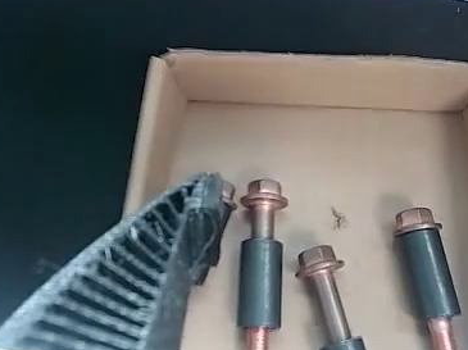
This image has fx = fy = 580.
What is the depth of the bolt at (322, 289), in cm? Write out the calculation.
Real size: about 3.3 cm
Edges: (318, 246), (326, 331)
Apparent size = sqrt((326 - 318)^2 + (331 - 246)^2) = 85 px
Depth = focal length * real size / apparent size = 580 * 3.3 / 85 = 22.5 cm
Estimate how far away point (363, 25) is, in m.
0.305
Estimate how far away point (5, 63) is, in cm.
30.3
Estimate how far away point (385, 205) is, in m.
0.260
